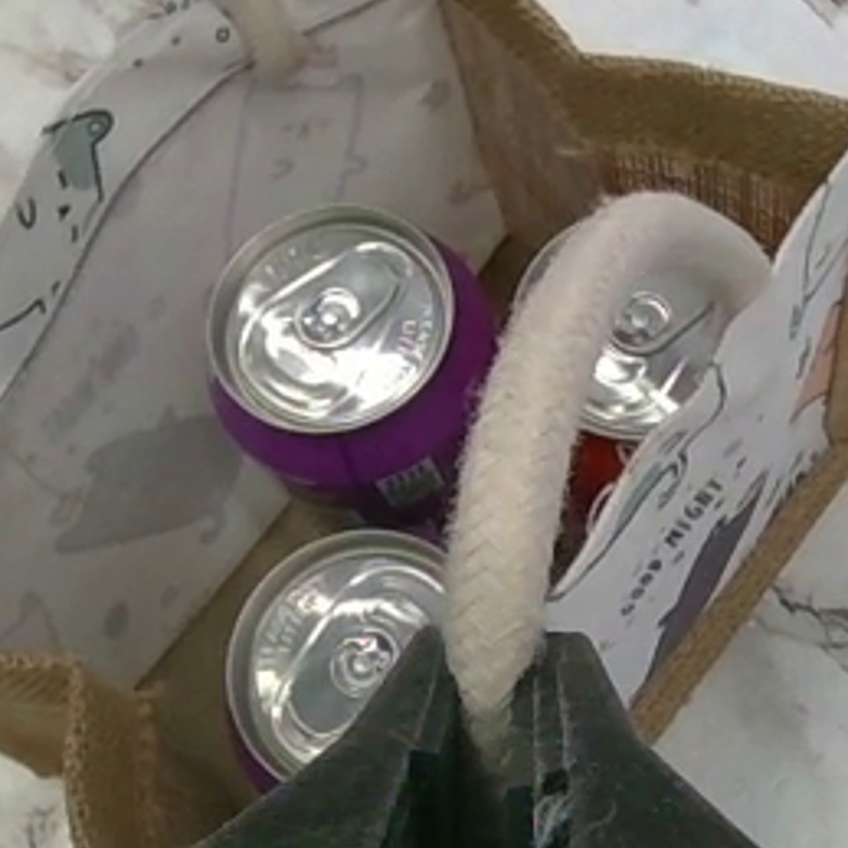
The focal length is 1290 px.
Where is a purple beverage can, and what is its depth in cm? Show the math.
Location: (338, 610)
Opposite edges: (236, 738), (402, 536)
Apparent size = sqrt((402 - 236)^2 + (738 - 536)^2) = 261 px
Physical size: about 5.1 cm
Depth = focal length * physical size / apparent size = 1290 * 5.1 / 261 = 25.2 cm
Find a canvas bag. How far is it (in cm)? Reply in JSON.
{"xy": [47, 538], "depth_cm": 29.3}
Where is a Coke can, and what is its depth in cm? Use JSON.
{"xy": [672, 322], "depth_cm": 26.8}
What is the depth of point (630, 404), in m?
0.27
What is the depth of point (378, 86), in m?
0.31
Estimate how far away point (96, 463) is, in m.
0.30
